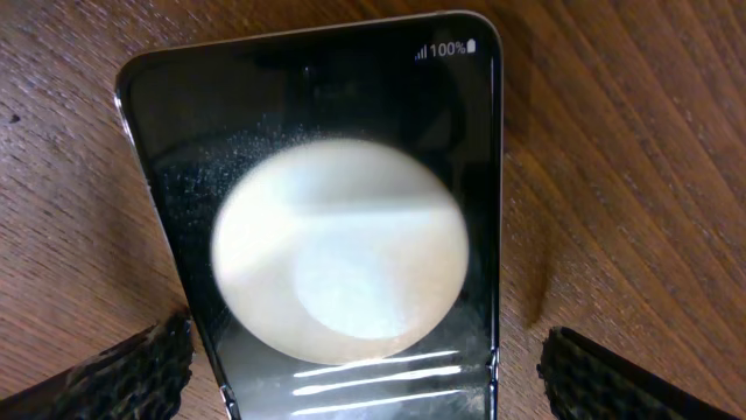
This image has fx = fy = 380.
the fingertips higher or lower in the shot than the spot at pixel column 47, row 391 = higher
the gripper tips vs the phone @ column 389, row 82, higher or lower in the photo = lower
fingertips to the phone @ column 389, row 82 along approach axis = 6 millimetres
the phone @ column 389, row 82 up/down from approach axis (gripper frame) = 62 millimetres up
